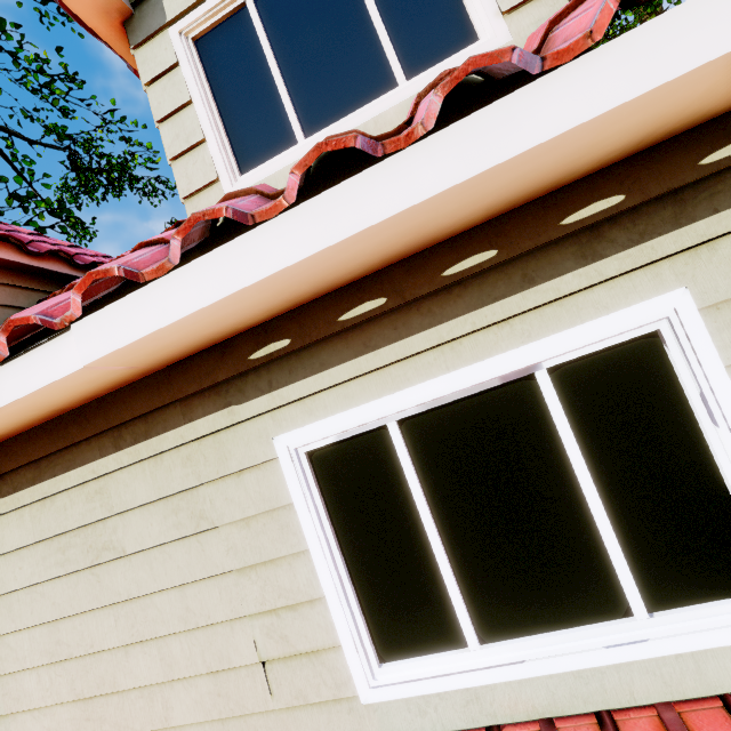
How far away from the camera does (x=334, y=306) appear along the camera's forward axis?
1.88 metres

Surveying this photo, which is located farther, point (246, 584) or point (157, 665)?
point (157, 665)

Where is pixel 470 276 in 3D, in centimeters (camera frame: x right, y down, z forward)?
(49, -42, 173)

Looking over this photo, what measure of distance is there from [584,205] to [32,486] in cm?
354

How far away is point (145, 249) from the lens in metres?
1.82

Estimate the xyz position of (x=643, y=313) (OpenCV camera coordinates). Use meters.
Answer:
(1.17, -0.22, 1.54)

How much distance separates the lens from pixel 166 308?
1.54m

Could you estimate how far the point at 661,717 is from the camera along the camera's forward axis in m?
1.47

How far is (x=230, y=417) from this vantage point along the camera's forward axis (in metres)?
2.02

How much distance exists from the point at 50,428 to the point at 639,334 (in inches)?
131

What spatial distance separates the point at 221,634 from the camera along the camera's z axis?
6.69 feet

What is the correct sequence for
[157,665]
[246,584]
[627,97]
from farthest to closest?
[157,665]
[246,584]
[627,97]

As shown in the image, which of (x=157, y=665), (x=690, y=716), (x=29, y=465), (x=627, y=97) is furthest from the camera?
(x=29, y=465)

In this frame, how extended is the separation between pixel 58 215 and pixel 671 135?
12785 millimetres

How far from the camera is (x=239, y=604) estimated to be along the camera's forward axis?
2.00 metres

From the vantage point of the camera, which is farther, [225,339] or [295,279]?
[225,339]

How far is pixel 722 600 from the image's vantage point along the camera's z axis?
1.52 metres

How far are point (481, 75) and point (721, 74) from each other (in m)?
0.80

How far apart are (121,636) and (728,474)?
3.25 metres

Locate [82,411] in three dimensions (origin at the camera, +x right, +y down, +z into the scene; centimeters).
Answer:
(-177, 29, 228)

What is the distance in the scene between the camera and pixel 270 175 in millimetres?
1958

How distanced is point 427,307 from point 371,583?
1.43 metres
